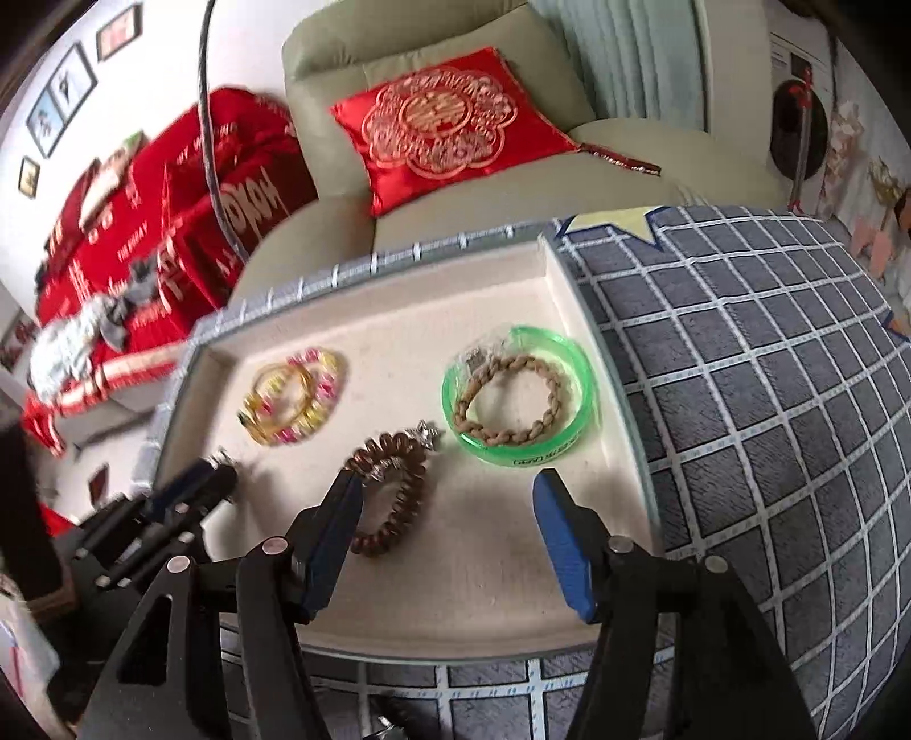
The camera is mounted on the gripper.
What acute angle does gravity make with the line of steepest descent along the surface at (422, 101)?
55 degrees

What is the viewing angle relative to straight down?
39 degrees

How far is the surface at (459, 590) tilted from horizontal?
2 degrees

